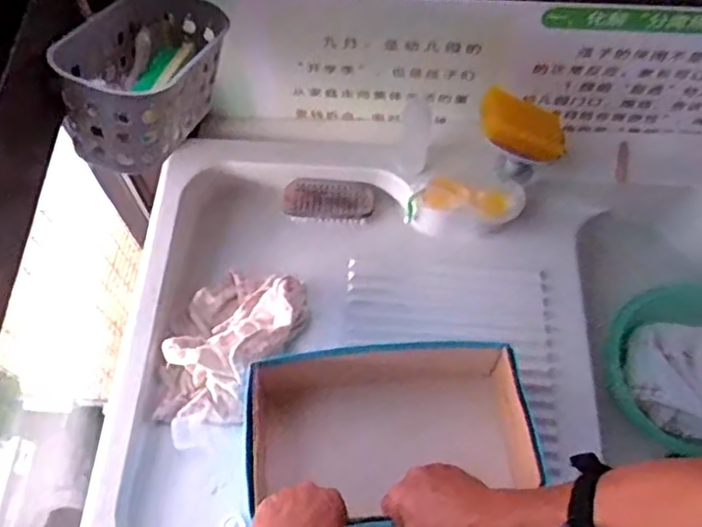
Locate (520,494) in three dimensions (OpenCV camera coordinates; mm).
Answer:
(140, 191, 537)

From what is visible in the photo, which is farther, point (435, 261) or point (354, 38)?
point (435, 261)

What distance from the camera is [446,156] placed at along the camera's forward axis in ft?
3.006

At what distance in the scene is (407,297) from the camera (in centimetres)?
84.8

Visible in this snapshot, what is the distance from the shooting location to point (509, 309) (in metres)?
0.845

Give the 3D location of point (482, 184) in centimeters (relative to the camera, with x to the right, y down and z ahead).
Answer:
(18.4, -11.1, 90.7)

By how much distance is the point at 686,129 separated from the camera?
887mm

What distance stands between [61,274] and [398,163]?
77.4cm

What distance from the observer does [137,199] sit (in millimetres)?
959

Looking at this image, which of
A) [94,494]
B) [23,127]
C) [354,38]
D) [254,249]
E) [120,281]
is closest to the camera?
[23,127]

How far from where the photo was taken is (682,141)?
0.901m

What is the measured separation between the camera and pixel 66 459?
111.7cm

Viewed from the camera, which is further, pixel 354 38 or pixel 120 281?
pixel 120 281

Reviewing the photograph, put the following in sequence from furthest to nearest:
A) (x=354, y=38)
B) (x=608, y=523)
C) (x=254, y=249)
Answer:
(x=254, y=249) > (x=354, y=38) > (x=608, y=523)

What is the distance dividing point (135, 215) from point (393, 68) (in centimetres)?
45.8

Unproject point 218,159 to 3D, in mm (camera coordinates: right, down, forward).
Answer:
(-184, -144, 881)

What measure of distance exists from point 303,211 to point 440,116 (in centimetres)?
23.0

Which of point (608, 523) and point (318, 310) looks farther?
point (318, 310)

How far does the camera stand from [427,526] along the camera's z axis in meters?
0.576

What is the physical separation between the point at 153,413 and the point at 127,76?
37.8cm

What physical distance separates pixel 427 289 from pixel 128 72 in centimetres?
45.0

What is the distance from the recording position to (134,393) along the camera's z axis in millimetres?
741

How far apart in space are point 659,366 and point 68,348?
1.069m
